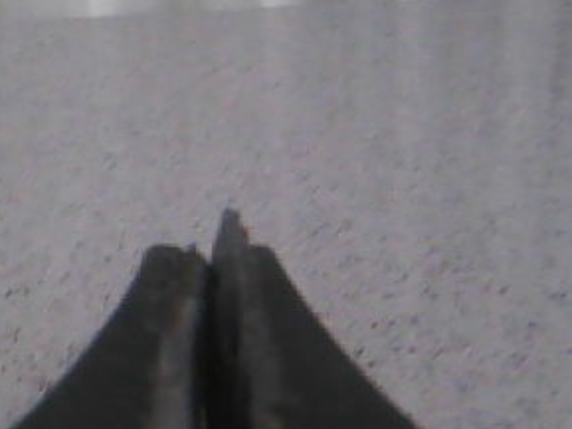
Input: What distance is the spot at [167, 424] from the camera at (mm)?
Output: about 79 millimeters
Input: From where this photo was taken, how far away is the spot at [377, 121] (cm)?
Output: about 53.5 centimeters
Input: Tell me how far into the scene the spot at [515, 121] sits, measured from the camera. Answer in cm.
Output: about 53.8 centimeters
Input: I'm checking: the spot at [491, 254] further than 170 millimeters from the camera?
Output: yes
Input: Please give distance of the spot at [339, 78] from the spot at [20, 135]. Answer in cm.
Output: about 19.7 centimeters
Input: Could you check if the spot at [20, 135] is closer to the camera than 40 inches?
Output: yes
